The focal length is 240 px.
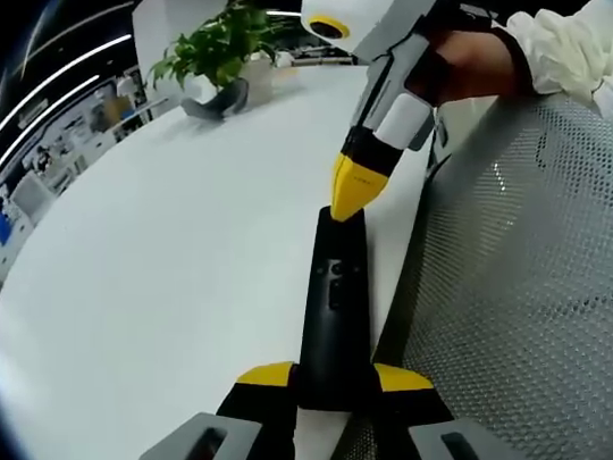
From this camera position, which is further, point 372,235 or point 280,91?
point 280,91

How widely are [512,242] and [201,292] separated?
21.2cm

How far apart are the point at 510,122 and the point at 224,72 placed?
24.59 inches

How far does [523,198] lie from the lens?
0.316ft

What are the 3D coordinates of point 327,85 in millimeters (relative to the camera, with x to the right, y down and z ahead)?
(52, -453, 653)

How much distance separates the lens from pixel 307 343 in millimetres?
113

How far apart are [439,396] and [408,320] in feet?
0.242

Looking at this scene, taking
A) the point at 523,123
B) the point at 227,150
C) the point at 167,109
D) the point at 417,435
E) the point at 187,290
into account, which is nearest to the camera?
the point at 417,435

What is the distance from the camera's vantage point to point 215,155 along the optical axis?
351 mm

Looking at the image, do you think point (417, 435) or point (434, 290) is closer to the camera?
point (417, 435)

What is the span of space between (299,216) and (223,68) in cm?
53.5

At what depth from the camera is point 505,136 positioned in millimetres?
122

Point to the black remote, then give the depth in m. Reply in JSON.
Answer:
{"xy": [334, 299], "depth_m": 0.130}

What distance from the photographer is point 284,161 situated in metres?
0.295

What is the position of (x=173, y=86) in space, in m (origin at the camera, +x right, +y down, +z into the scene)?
(-1.628, -1.680, 2.135)

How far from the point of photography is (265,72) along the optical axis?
54.5cm

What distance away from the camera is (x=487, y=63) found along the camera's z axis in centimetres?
10.3

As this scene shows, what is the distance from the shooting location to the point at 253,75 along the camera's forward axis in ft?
1.741
